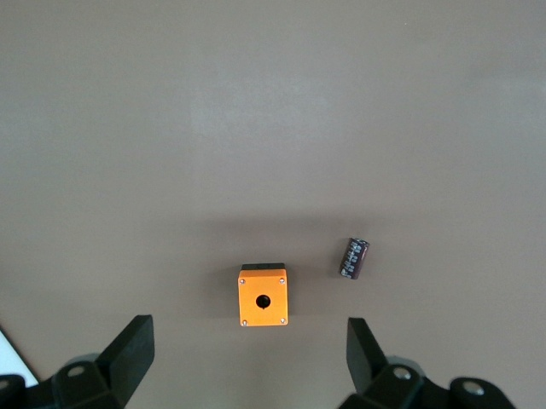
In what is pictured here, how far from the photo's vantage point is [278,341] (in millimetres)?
572

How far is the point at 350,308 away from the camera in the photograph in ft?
1.849

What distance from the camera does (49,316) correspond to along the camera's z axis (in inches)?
22.08

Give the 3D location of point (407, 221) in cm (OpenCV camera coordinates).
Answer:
(21.7, 2.5, 54.0)

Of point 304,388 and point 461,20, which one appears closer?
point 461,20

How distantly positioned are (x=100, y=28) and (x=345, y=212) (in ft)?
1.538

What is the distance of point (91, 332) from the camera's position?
22.30 inches

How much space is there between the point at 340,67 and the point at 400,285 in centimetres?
36.9

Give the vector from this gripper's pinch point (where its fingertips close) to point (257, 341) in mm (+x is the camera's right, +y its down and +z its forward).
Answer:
(-20, 176, 408)

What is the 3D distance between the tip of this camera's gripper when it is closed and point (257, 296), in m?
0.338

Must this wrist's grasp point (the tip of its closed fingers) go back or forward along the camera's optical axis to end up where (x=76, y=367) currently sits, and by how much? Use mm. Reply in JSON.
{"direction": "back", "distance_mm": 47}

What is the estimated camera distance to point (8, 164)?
0.518 metres

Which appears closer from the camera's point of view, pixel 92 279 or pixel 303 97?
pixel 303 97

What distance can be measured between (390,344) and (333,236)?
0.731ft

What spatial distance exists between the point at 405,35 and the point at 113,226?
54.6cm

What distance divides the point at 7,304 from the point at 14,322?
0.112 feet

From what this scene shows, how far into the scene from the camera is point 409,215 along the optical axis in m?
0.538

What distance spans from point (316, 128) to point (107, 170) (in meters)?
0.337

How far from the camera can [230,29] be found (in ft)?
1.608

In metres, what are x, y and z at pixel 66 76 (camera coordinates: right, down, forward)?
(-0.318, -0.198, 0.498)

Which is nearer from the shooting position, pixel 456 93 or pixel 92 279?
pixel 456 93

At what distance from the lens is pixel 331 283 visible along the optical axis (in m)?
0.556

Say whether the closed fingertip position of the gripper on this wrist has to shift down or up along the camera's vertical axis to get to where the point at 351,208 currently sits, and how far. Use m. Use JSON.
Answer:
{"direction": "up", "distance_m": 0.056}

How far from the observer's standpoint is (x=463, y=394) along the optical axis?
0.093 metres

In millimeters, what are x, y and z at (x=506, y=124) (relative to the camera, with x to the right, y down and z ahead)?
(365, -128, 517)
